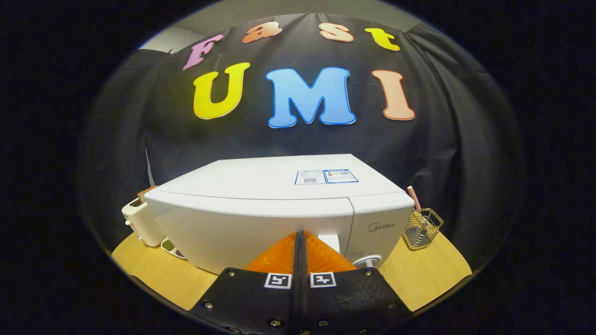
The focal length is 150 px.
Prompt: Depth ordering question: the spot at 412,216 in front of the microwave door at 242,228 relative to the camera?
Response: No.

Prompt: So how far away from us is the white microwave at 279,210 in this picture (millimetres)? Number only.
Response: 133

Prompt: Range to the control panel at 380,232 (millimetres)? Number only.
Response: 136

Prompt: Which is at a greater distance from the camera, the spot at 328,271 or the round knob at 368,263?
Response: round knob at 368,263

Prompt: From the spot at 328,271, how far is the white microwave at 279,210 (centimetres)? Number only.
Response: 7.4

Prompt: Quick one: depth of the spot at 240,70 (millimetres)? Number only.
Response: 507

